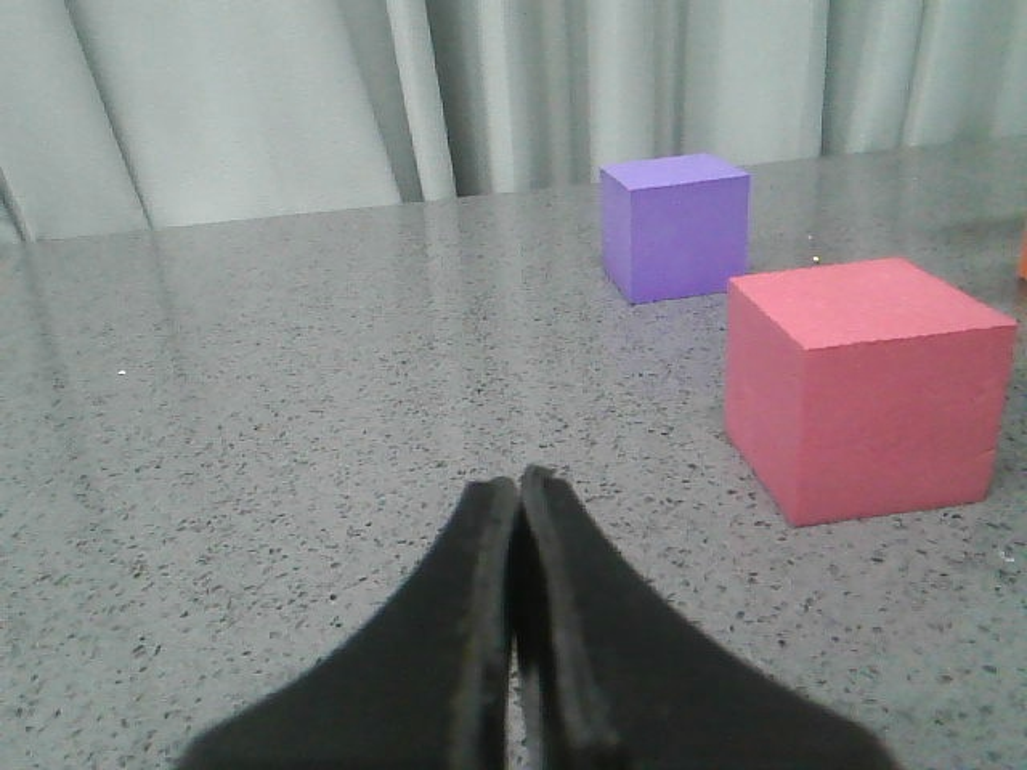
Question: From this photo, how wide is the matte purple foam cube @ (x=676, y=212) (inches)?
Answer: About 3.0 in

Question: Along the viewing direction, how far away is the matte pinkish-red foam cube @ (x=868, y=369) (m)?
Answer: About 0.215 m

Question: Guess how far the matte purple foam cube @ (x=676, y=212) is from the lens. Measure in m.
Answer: About 0.383 m

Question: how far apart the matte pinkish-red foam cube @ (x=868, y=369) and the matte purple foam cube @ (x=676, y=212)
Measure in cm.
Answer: About 18.4 cm

